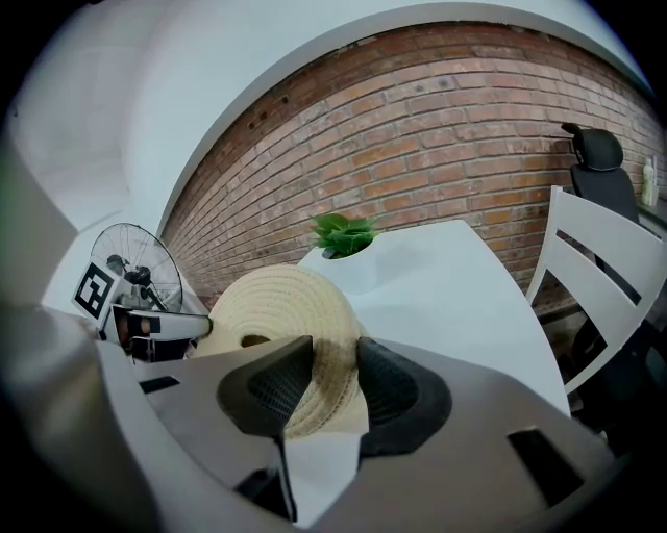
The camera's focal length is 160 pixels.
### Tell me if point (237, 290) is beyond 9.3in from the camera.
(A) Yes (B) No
(B) No

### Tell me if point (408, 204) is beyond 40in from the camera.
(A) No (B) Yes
(A) No

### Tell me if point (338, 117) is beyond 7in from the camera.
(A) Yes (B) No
(A) Yes

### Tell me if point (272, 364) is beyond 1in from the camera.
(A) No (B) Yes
(B) Yes

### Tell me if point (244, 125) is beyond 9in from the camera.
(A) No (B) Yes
(B) Yes

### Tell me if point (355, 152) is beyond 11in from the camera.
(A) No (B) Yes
(B) Yes

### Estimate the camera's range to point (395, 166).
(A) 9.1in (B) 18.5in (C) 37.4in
(B) 18.5in

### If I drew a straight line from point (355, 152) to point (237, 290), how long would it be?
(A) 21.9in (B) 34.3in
(A) 21.9in

